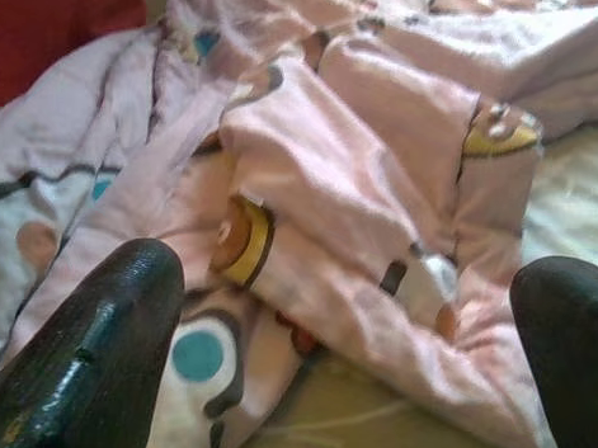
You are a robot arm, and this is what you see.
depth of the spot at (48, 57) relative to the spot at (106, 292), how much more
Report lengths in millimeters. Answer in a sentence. It's 441 millimeters farther away.
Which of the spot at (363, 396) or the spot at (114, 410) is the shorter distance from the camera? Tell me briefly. Should be the spot at (114, 410).
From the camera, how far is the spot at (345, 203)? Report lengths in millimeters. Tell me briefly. Estimated at 292 millimeters.
